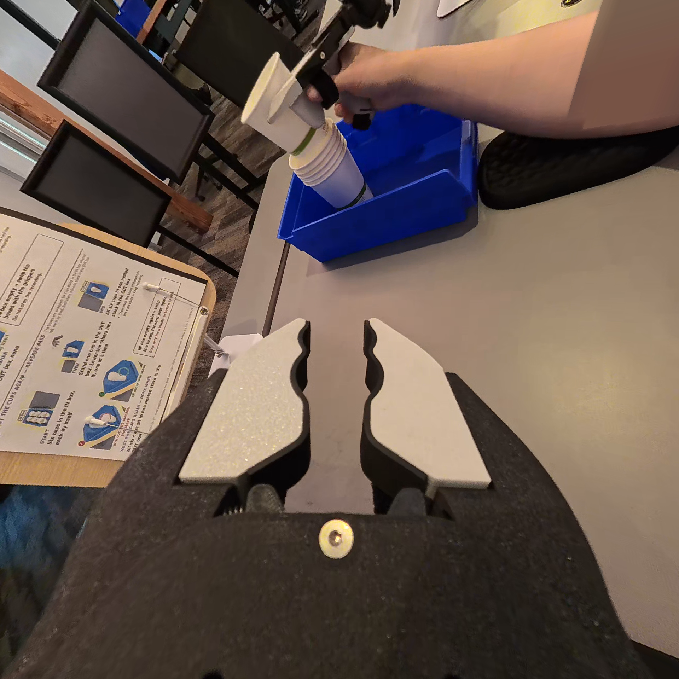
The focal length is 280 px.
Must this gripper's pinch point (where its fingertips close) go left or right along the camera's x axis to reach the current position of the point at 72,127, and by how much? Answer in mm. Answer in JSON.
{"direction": "left", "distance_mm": 774}

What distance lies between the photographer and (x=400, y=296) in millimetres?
420

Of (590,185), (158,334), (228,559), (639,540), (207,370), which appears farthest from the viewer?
(207,370)

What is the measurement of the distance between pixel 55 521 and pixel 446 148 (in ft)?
14.63

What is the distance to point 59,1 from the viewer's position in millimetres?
3548

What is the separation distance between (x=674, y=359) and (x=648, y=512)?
0.411 ft

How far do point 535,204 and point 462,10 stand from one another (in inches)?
23.48

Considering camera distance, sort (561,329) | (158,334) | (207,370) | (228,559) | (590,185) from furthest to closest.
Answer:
(207,370)
(158,334)
(590,185)
(561,329)
(228,559)

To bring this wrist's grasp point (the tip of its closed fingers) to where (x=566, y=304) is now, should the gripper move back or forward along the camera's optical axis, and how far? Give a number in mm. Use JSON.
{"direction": "forward", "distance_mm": 151}

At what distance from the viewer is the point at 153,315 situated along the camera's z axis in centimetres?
43.6

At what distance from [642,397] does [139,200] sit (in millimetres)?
1294

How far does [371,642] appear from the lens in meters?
0.04

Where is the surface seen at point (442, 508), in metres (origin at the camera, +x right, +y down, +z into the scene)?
(0.022, 0.036, 0.061)

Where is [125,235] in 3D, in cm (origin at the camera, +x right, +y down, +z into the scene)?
(-71.1, -34.5, 94.7)

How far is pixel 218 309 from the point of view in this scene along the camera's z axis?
227.0 centimetres

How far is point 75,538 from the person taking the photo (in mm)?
2491

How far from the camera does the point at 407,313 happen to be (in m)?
0.40

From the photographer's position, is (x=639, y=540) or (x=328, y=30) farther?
(x=328, y=30)

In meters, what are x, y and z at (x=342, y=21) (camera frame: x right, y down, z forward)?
(0.004, -0.358, 0.321)

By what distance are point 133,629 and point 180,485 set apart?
0.02 meters

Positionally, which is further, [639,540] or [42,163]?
[42,163]

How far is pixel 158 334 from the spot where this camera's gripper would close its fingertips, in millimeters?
400

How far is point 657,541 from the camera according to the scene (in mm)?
212

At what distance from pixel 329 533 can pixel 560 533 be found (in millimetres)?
44

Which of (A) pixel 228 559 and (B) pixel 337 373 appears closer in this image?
(A) pixel 228 559

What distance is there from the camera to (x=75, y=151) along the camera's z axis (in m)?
0.84

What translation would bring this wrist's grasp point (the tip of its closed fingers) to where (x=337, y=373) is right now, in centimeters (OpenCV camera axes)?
(-0.3, 6.0, 29.5)
